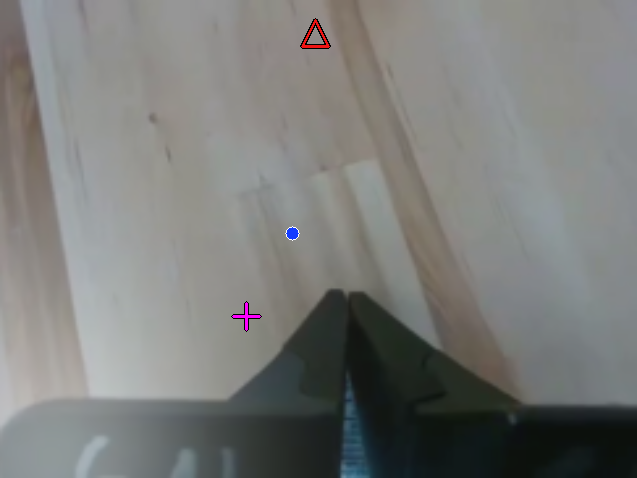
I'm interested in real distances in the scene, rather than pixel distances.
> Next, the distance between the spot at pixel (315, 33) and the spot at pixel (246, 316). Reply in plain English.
I get 3.2 inches.
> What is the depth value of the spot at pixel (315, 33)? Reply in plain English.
The camera is 4.8 inches from the spot at pixel (315, 33).
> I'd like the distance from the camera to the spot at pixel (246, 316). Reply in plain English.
The spot at pixel (246, 316) sits about 4.1 inches away.
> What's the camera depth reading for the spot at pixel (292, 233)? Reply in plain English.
Maybe 4.2 inches.
